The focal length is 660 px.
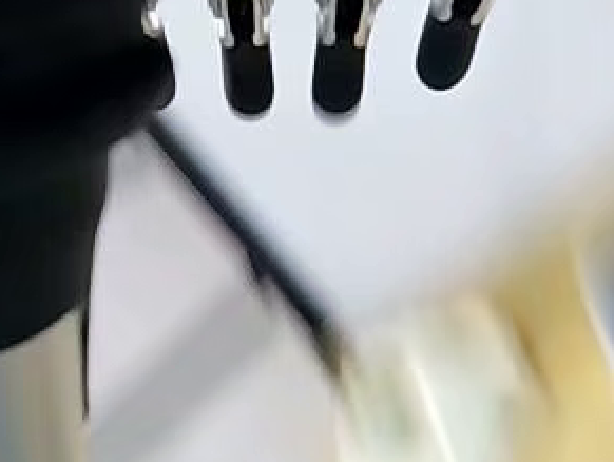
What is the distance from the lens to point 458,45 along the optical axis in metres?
0.174

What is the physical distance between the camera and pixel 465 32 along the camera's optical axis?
0.170 m

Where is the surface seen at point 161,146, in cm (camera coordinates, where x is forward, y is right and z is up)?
(65.1, -14.5, 8.5)

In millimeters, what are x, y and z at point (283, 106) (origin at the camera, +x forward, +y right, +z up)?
(556, -19, 104)

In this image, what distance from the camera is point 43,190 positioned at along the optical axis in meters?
0.051

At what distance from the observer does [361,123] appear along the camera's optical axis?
0.521 meters

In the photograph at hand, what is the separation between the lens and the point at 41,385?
6.1cm

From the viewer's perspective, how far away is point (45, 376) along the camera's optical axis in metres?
0.060

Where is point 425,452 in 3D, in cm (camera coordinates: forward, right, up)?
(40.5, 6.9, -13.2)

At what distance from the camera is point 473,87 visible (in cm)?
46.0

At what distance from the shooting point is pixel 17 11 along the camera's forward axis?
45 millimetres

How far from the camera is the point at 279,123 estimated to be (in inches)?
22.25
